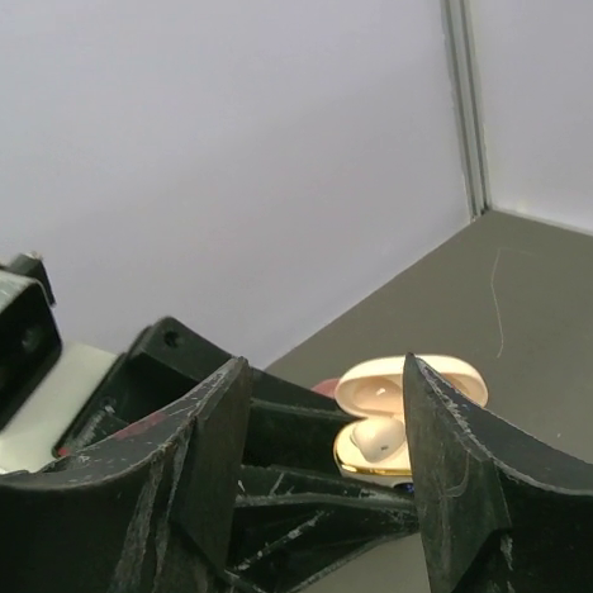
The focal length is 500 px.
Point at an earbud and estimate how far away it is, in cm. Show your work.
Location: (378, 436)
Edges: (367, 420), (393, 452)
Span in pixels = sqrt((393 - 367)^2 + (452 - 420)^2) = 41 px
Real span: about 1.4 cm
Distance = focal length * real span / span in pixels = 500 * 1.4 / 41 = 17.1 cm
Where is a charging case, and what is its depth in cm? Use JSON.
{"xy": [369, 389], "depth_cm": 18.0}
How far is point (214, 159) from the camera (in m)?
0.602
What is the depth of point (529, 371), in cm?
56.1
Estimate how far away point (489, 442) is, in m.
0.085
